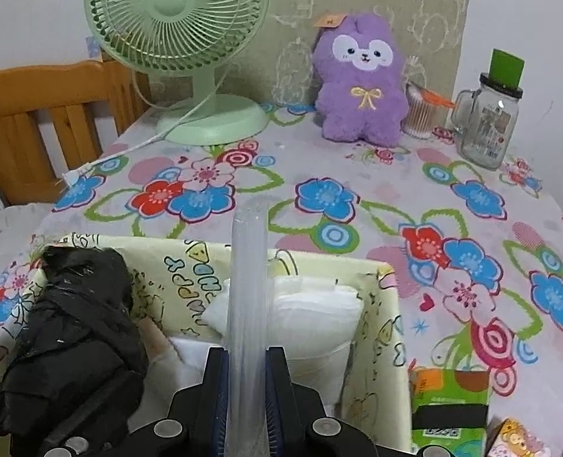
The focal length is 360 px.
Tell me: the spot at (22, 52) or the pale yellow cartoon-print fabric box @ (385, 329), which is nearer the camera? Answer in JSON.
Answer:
{"estimate": "pale yellow cartoon-print fabric box @ (385, 329)"}
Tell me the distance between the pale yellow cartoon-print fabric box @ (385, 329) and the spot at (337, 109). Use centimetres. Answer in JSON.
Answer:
{"estimate_cm": 39.9}
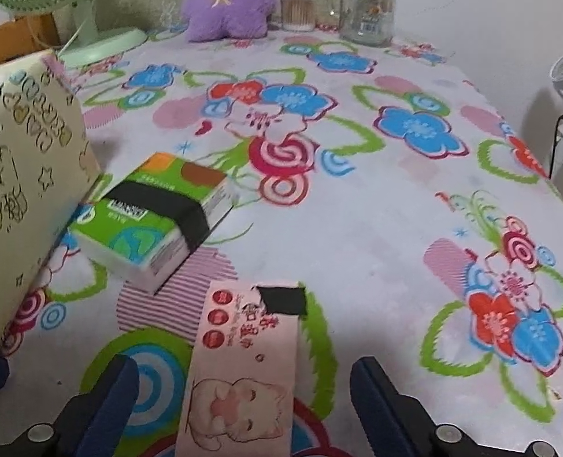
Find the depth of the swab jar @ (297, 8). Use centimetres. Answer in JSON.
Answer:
{"estimate_cm": 48.8}
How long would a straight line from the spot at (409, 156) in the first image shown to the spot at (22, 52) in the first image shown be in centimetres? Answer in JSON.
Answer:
{"estimate_cm": 77.9}
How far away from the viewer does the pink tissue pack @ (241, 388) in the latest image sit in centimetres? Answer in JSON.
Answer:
{"estimate_cm": 11.8}
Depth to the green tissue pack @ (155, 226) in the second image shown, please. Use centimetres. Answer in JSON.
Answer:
{"estimate_cm": 15.5}
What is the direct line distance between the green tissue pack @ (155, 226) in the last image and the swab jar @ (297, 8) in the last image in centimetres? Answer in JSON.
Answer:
{"estimate_cm": 49.2}
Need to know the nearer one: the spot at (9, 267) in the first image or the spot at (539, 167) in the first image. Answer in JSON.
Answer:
{"estimate": "spot at (9, 267) in the first image"}
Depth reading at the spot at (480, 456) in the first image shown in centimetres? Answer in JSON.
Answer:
{"estimate_cm": 15.2}
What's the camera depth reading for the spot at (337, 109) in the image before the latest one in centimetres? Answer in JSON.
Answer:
{"estimate_cm": 49.0}
